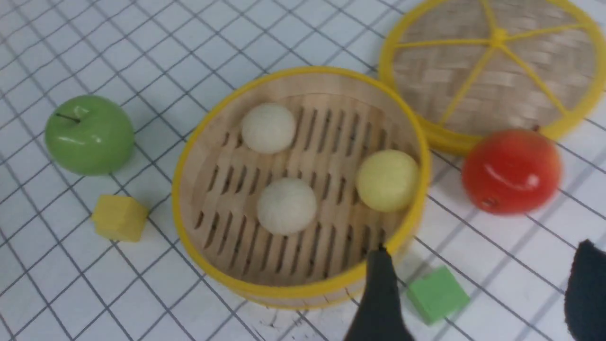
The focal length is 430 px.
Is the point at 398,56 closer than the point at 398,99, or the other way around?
the point at 398,99

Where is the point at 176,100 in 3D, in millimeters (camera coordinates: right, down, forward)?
(-153, -88, 486)

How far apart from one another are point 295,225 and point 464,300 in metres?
0.147

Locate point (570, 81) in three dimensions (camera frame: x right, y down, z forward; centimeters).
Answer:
(23.6, -8.8, 39.3)

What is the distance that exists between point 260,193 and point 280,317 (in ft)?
0.365

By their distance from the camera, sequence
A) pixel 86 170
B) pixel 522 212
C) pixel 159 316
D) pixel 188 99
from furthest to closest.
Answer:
pixel 188 99 → pixel 86 170 → pixel 159 316 → pixel 522 212

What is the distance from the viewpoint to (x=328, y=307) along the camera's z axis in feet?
1.241

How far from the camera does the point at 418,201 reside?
0.338m

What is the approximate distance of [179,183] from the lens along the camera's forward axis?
0.374 meters

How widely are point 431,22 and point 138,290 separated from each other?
1.303 feet

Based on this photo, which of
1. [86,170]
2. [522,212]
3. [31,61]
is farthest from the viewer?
[31,61]

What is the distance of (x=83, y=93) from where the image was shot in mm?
520

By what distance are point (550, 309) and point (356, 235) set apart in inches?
6.65

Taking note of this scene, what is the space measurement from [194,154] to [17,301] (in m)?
0.235

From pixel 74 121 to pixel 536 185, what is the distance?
41.8 cm

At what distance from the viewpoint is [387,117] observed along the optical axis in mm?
395

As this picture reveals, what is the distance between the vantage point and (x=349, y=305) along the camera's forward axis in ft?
1.241

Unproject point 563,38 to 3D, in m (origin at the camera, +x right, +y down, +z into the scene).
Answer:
(0.238, -0.133, 0.408)

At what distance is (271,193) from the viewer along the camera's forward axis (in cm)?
36.4

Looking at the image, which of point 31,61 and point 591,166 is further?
point 31,61

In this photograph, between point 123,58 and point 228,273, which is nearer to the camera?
point 228,273

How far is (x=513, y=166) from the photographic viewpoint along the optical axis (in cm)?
33.9

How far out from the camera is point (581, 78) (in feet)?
1.293
